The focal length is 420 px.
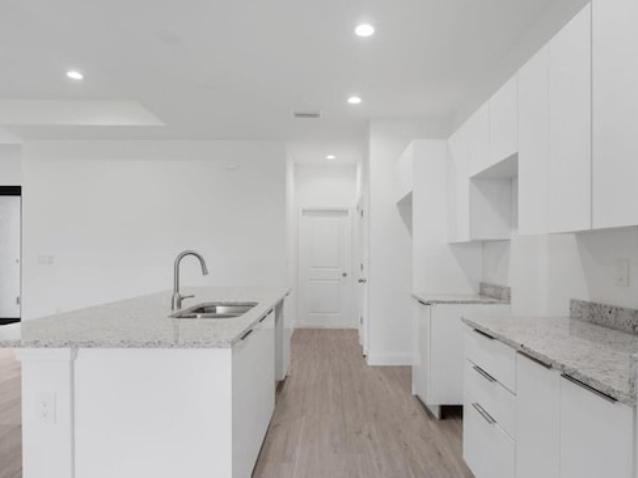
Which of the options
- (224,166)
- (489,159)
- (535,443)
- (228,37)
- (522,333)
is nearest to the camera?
(535,443)

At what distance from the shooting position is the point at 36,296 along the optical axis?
585cm

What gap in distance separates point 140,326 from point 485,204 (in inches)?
90.0

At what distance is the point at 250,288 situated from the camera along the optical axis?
3.84 m

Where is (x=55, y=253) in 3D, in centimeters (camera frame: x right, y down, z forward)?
(-352, 20, 586)

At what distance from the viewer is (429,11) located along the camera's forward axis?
2.65 meters

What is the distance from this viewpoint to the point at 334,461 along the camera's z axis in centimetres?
237

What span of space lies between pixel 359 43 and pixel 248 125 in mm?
2273

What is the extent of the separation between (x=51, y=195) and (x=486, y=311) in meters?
5.70

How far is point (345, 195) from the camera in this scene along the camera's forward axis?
23.1 ft

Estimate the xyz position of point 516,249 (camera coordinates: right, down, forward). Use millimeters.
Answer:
(1340, 72, 2790)

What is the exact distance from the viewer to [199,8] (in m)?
2.72

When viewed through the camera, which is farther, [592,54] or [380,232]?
[380,232]

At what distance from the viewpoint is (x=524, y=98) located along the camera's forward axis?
1993mm

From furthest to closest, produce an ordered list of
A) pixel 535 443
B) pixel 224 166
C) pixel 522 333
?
pixel 224 166
pixel 522 333
pixel 535 443

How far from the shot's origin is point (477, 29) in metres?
2.84

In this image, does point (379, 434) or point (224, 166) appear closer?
point (379, 434)

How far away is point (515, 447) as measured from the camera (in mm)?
1527

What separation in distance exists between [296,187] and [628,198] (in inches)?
236

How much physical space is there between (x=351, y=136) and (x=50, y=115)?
3.47 metres

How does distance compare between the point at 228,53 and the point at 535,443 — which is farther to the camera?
the point at 228,53

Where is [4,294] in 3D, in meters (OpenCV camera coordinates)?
(-4.98, 0.88, 6.96)

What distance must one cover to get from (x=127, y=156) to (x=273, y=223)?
2.14 m
